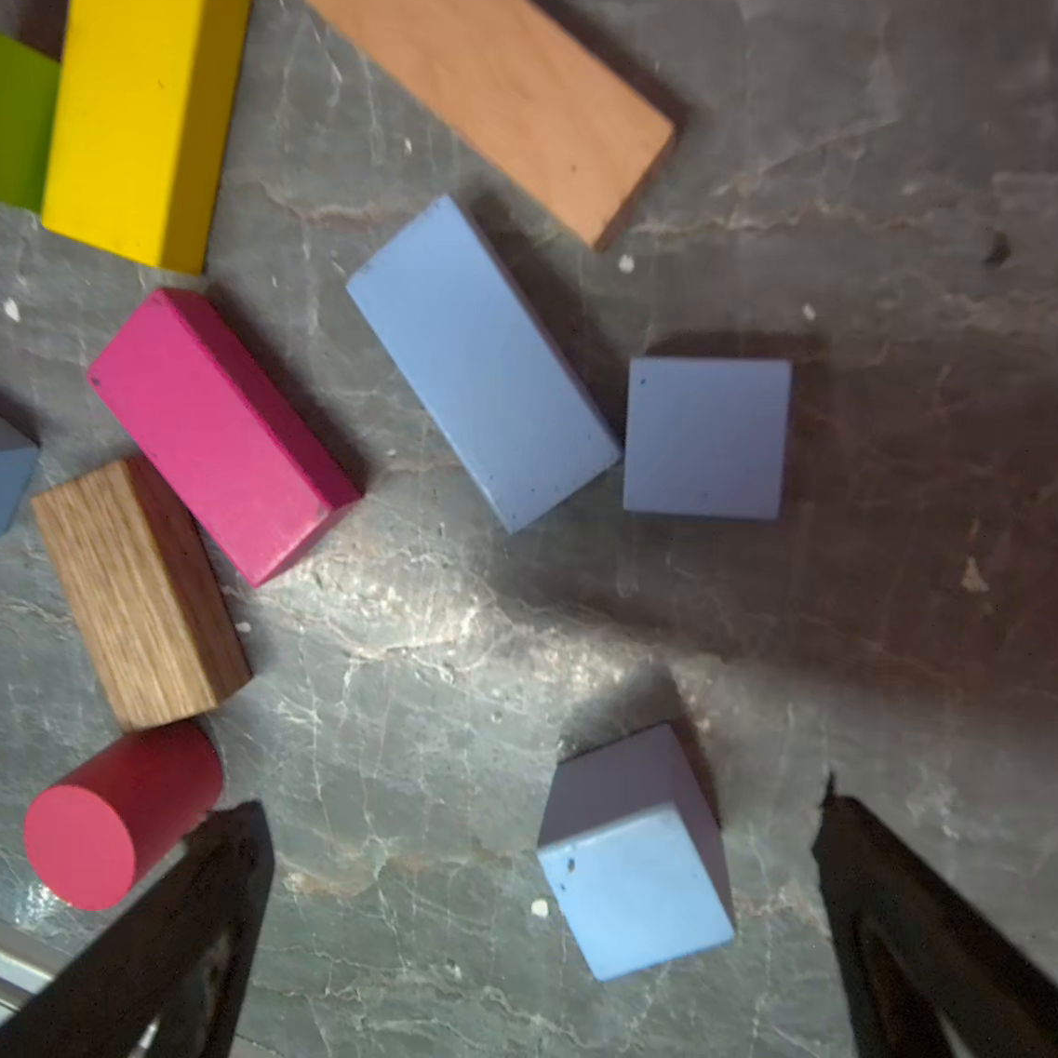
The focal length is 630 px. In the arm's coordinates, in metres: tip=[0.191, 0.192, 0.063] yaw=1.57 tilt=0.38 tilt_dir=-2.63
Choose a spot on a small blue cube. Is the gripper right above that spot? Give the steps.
Small blue cube: at (638, 869)
Going straight down, the gripper lands at: (584, 685)
Offset right in the image ≈ 0.015 m
Offset up in the image ≈ -0.021 m
Image right, in the arm's axes = (cos(yaw), sin(yaw)) = (cos(1.57), sin(1.57)) = (0.001, 1.000)
Image up, in the arm's axes = (-sin(yaw), cos(yaw)) = (-1.000, 0.001)
Move = offset right × image right + offset up × image up = 0.015 × (0.001, 1.000) + (-0.021) × (-1.000, 0.001) = (0.021, 0.015) m
New position = tip + move = (0.191, 0.192) + (0.021, 0.015) = (0.212, 0.207) m
Distance to move = √(0.021² + 0.015²) = 0.026 m
Lined up (within 0.02 m)? 0.026 ≥ 0.02, so no
